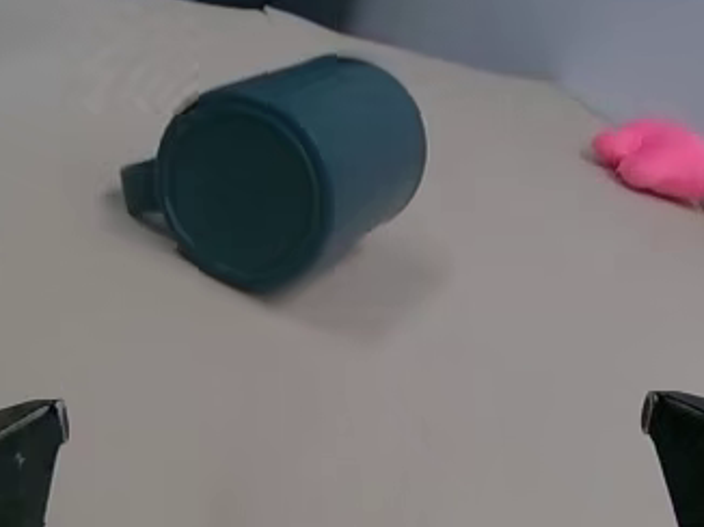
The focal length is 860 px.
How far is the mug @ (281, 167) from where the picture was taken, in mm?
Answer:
Its depth is about 297 millimeters.
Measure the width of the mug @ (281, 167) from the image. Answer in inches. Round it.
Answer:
The mug @ (281, 167): about 3 inches.
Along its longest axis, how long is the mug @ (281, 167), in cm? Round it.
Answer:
close to 11 centimeters
